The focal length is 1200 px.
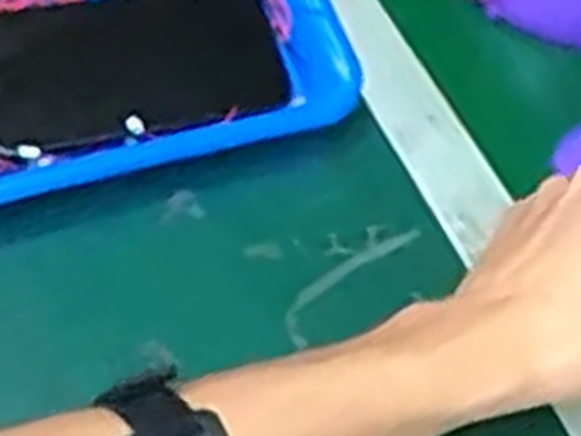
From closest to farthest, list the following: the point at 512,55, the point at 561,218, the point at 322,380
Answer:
the point at 322,380 → the point at 561,218 → the point at 512,55

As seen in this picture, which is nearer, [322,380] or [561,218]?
[322,380]

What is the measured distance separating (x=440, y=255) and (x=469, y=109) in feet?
0.80

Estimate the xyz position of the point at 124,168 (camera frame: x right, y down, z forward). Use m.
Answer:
(-0.072, -0.022, 0.519)

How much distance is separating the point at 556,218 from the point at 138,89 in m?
0.19

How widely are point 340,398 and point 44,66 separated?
8.90 inches

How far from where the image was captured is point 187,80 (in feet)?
1.77

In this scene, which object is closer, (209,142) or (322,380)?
(322,380)

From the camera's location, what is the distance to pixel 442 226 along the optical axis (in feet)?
1.79

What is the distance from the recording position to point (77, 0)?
1.836ft

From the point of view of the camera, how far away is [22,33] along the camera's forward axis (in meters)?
0.55

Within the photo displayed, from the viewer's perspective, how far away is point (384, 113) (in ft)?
1.91

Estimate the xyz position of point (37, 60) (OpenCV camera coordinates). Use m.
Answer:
(-0.115, -0.071, 0.540)

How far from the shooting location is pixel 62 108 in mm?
529

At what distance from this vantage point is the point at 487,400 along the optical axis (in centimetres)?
41.6

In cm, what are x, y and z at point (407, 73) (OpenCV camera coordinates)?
(6.1, -7.6, 63.1)

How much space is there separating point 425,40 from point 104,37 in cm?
25.1

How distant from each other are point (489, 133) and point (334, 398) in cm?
40.7

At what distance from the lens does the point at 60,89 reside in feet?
1.75

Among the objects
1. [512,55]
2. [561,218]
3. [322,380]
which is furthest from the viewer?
[512,55]

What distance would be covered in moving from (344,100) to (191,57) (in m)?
0.07

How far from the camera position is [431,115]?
615 millimetres

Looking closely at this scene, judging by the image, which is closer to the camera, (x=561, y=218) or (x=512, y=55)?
(x=561, y=218)
